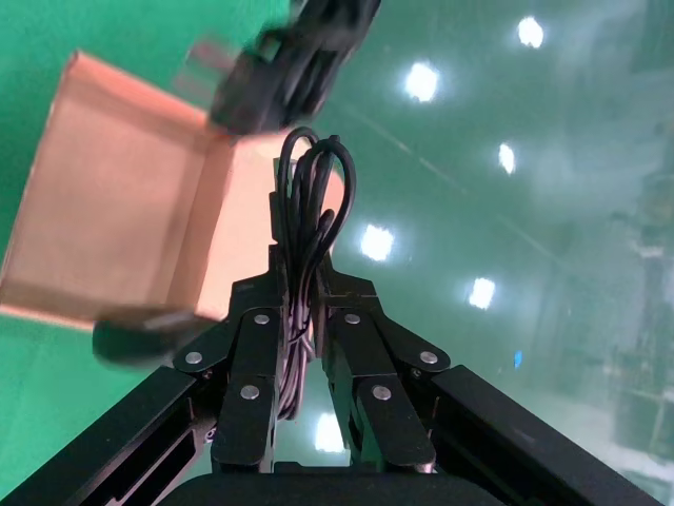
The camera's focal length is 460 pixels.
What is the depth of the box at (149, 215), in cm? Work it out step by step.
True size ≈ 22.9 cm
Edge pixels: (117, 322), (184, 102)
Size in pixels = sqrt((184 - 117)^2 + (322 - 102)^2) = 230 px
Distance = focal length * true size / size in pixels = 460 * 22.9 / 230 = 45.8 cm
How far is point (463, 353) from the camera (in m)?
0.810
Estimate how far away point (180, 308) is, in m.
0.466
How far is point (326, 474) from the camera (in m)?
0.066
